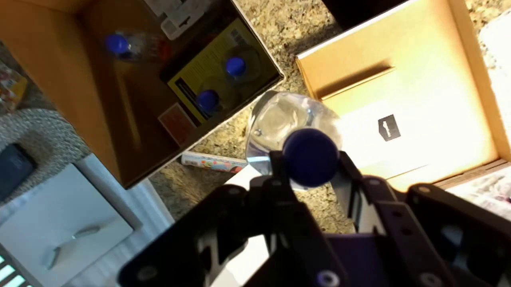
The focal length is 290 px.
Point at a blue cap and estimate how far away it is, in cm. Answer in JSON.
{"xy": [309, 152], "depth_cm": 15.3}
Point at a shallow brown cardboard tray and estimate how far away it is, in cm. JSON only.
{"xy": [416, 45], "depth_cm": 60.5}
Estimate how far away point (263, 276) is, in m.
0.082
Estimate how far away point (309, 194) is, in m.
0.713
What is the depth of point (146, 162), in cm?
54.8
